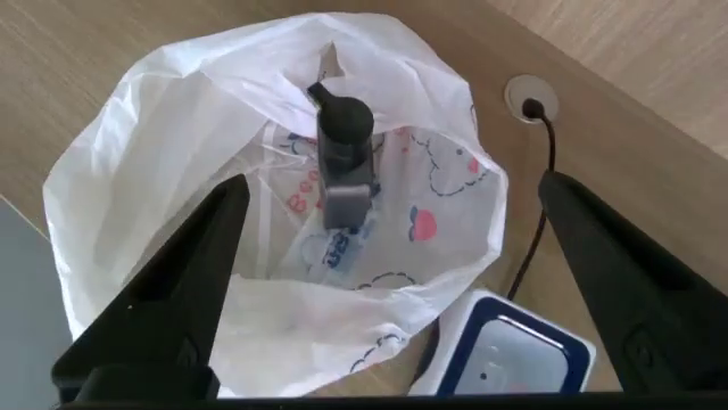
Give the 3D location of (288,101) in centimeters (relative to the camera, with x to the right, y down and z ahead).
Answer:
(-6.8, -9.4, 33.9)

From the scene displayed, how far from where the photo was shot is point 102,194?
0.272 m

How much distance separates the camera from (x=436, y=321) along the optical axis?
30.9cm

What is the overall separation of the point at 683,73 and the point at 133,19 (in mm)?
567

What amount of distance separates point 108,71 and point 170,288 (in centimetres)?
39.8

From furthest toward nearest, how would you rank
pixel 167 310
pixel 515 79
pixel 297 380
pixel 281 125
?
1. pixel 515 79
2. pixel 281 125
3. pixel 297 380
4. pixel 167 310

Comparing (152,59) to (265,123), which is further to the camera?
(265,123)

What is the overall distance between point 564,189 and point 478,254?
0.588 feet

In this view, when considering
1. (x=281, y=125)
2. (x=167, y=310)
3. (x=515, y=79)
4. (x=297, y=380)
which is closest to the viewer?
(x=167, y=310)

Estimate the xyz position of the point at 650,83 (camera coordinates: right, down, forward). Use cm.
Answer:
(30.0, -12.6, 38.2)

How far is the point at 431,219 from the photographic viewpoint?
1.070 feet

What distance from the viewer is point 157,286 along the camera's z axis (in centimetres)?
7.8

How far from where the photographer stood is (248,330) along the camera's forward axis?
263 mm

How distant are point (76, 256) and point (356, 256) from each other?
20.3 cm

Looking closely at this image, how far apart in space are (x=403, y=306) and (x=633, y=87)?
0.354 meters

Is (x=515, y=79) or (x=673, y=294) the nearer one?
(x=673, y=294)

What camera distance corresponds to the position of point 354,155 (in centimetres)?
22.2

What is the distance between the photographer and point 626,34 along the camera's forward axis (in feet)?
1.191

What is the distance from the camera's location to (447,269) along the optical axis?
0.290 metres

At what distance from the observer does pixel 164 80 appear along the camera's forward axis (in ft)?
0.895

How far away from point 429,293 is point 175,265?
20.9 centimetres

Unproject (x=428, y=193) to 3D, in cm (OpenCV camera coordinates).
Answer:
(5.8, -1.0, 32.9)

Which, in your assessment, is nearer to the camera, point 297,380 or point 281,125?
point 297,380
